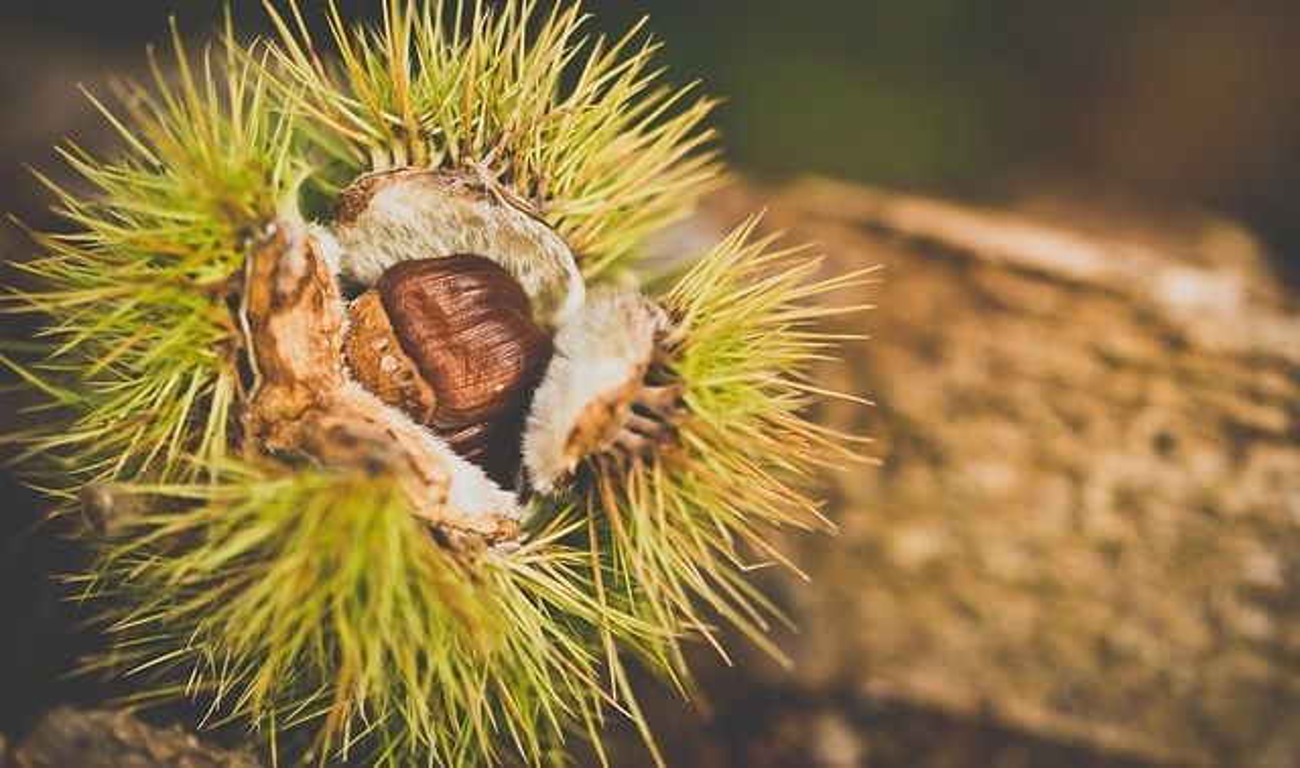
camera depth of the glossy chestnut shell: 14.8 centimetres
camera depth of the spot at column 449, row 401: 14.8 centimetres
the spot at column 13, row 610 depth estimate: 18.2 centimetres
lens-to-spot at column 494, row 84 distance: 15.1 centimetres
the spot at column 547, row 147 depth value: 15.3 centimetres
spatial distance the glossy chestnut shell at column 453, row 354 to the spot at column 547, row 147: 2.6 centimetres
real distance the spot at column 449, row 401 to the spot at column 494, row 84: 3.5 centimetres
